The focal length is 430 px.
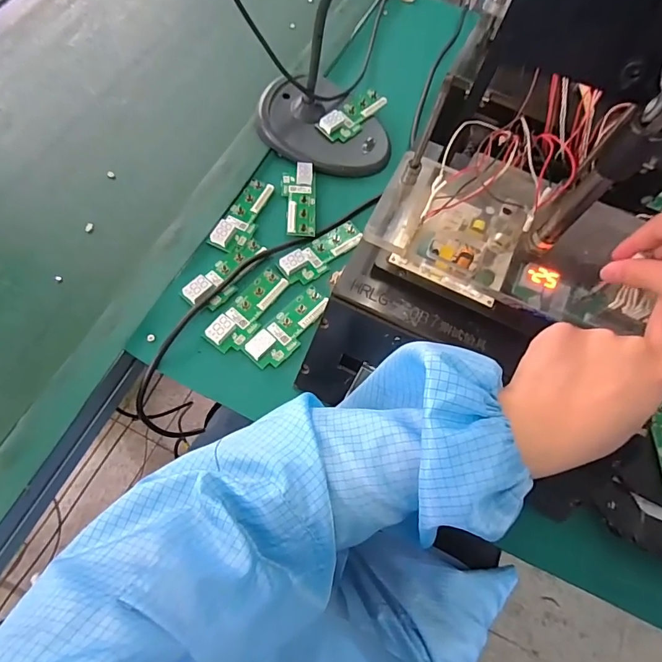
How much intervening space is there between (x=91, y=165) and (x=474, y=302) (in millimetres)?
441

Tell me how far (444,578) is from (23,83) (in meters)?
0.795

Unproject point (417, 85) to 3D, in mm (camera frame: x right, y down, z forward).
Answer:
(109, -318, 590)

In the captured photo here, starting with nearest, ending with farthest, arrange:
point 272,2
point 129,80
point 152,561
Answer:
1. point 152,561
2. point 129,80
3. point 272,2

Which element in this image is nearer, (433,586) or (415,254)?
(415,254)

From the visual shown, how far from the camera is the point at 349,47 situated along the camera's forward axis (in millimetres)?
615

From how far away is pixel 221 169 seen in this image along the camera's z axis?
18.96 inches

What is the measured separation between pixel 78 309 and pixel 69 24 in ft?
1.449

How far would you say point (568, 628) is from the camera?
1027mm

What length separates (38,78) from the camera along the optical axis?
54.2 centimetres

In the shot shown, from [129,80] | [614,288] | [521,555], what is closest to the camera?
[614,288]

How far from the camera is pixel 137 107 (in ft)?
1.753

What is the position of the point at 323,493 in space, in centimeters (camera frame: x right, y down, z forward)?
(-0.5, 9.9, 25.9)

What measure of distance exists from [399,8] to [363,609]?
813 mm

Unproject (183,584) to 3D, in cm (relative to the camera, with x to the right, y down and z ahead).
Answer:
(-7.3, 12.5, 20.4)

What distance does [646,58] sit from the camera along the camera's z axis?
259 mm

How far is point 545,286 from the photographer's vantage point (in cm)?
35.4

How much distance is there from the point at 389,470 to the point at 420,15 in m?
0.682

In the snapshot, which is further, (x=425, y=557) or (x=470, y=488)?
(x=425, y=557)

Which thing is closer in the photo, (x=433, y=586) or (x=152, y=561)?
(x=152, y=561)

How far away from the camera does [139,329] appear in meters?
0.401

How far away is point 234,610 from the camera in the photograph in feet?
0.693

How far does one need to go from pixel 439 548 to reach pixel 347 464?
0.325 meters
